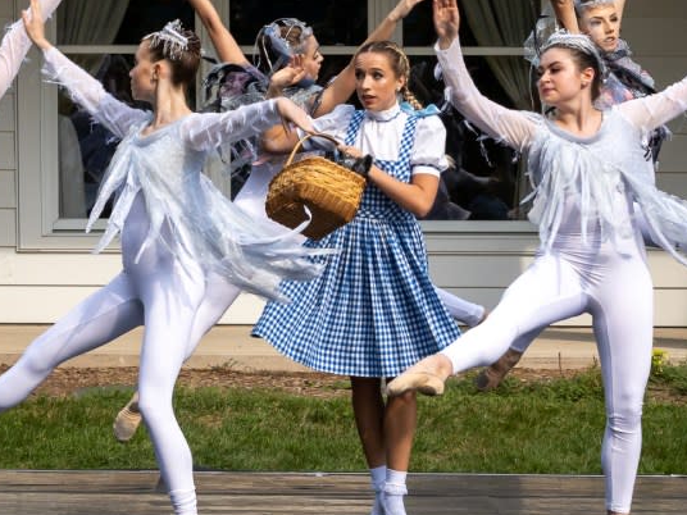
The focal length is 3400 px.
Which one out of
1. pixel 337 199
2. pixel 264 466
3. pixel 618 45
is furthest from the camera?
pixel 264 466

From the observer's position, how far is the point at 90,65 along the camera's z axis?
22.6 metres

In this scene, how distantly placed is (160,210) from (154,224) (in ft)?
0.18

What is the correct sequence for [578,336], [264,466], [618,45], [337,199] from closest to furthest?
[337,199]
[618,45]
[264,466]
[578,336]

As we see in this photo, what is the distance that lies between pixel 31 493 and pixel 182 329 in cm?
306

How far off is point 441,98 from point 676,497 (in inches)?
379

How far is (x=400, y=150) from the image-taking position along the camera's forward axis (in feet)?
37.2

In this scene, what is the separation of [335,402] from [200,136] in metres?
7.26

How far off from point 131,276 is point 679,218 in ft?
5.71

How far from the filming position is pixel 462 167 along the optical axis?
22.9 m

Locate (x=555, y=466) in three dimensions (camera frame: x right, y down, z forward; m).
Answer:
(0.95, 0.94, 15.26)

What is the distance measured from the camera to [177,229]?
10.5 meters

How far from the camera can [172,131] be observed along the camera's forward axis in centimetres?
1066

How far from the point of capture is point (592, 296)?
1040 centimetres

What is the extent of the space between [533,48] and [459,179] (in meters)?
10.5

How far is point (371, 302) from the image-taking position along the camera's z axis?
445 inches

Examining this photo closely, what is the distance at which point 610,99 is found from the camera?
1135 centimetres

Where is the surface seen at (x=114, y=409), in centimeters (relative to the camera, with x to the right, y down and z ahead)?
(-117, 78, 1737)

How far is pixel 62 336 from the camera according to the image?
35.2 ft

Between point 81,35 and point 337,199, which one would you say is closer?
point 337,199

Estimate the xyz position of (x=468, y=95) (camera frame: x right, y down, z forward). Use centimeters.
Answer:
(38, -50, 1042)

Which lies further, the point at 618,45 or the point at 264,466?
the point at 264,466

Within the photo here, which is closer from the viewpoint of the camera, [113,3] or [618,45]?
[618,45]
